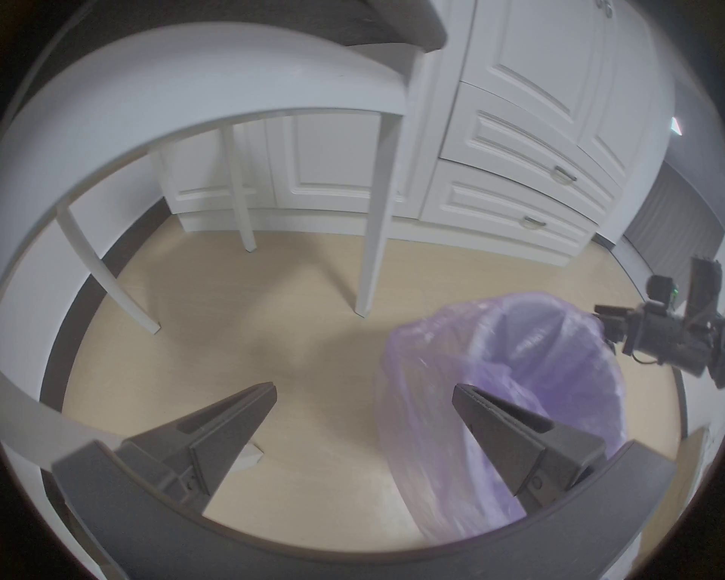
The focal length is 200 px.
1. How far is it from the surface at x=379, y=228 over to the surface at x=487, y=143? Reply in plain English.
The direct distance between the surface at x=379, y=228 and the surface at x=487, y=143 works out to 39.1 cm.
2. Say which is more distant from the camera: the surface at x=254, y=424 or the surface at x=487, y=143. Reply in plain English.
Seen from the camera, of the surface at x=254, y=424 and the surface at x=487, y=143 the further one is the surface at x=487, y=143.
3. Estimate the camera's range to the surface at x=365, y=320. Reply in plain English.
The image puts the surface at x=365, y=320 at a depth of 40.4 cm.
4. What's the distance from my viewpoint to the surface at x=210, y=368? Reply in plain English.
The estimated depth of the surface at x=210, y=368 from the camera is 29.8 cm.
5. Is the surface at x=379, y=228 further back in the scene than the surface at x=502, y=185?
nope
